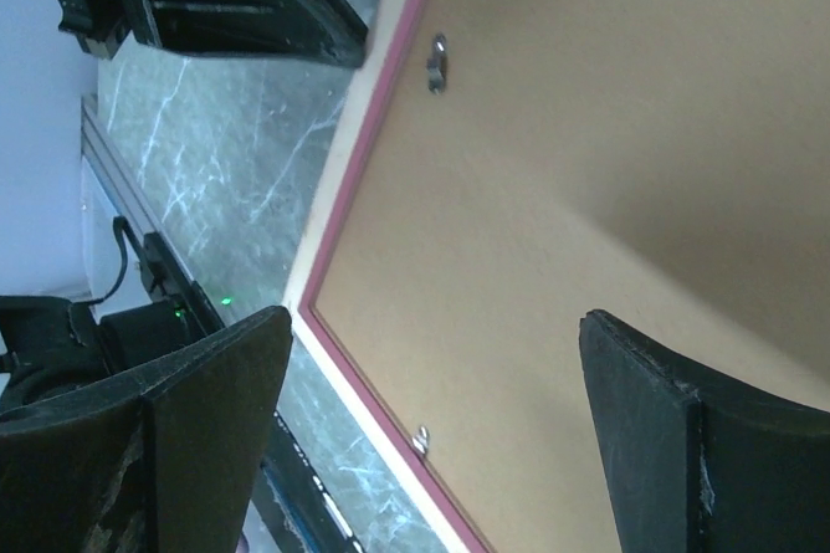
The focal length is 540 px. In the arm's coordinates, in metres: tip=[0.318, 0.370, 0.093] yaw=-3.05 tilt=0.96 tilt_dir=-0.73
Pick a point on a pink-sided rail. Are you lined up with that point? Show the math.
Pink-sided rail: at (411, 18)
Spot straight below the gripper: (581, 269)
Gap right in the image ~ -0.075 m
Gap up in the image ~ 0.095 m
Image right, in the arm's axes = (cos(yaw), sin(yaw)) = (cos(-3.05), sin(-3.05)) = (-0.996, -0.091)
Image up, in the arm's axes = (-sin(yaw), cos(yaw)) = (0.091, -0.996)
Move = gap right * image right + gap up * image up = -0.075 * (-0.996, -0.091) + 0.095 * (0.091, -0.996) = (0.083, -0.088) m
Target = tip + move = (0.318, 0.370) + (0.083, -0.088) = (0.401, 0.282) m
Distance to move = sqrt(0.083**2 + (-0.088)**2) = 0.121 m
Lined up (within 0.02 m)? 0.121 >= 0.02, so no
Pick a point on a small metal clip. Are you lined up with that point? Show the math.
Small metal clip: at (436, 62)
Spot straight below the gripper: (581, 269)
Gap right in the image ~ -0.063 m
Gap up in the image ~ 0.077 m
Image right, in the arm's axes = (cos(yaw), sin(yaw)) = (cos(-3.05), sin(-3.05)) = (-0.996, -0.091)
Image up, in the arm's axes = (-sin(yaw), cos(yaw)) = (0.091, -0.996)
Move = gap right * image right + gap up * image up = -0.063 * (-0.996, -0.091) + 0.077 * (0.091, -0.996) = (0.070, -0.071) m
Target = tip + move = (0.318, 0.370) + (0.070, -0.071) = (0.388, 0.299) m
Distance to move = sqrt(0.070**2 + (-0.071)**2) = 0.100 m
Lined up (within 0.02 m)? 0.100 >= 0.02, so no
